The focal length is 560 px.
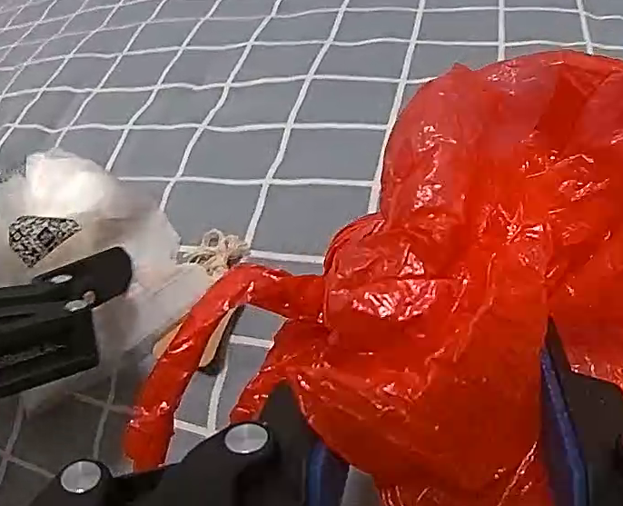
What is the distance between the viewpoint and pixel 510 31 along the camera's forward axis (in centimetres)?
28.6

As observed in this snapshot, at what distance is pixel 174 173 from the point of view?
268 millimetres

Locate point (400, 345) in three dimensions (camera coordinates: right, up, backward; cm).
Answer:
(1.4, -1.5, -8.8)

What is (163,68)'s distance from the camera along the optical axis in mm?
330

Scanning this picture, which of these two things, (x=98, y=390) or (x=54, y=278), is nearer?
(x=54, y=278)

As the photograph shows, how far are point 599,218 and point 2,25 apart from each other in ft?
1.788

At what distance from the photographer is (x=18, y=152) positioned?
0.311 meters

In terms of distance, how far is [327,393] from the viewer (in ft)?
0.279

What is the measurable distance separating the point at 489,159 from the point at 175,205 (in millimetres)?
179

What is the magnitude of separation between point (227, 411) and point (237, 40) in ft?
0.759

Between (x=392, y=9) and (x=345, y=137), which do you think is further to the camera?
(x=392, y=9)

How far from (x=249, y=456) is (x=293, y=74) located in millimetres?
251

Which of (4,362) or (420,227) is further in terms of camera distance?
(4,362)

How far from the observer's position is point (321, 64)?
297 millimetres

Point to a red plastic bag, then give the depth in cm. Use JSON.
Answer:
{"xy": [556, 261], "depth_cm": 10.2}

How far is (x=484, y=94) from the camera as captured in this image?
0.109 m

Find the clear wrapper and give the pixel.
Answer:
[74, 224]

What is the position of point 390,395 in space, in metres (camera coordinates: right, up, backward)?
(0.011, -0.022, -0.084)

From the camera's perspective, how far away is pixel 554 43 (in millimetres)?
272
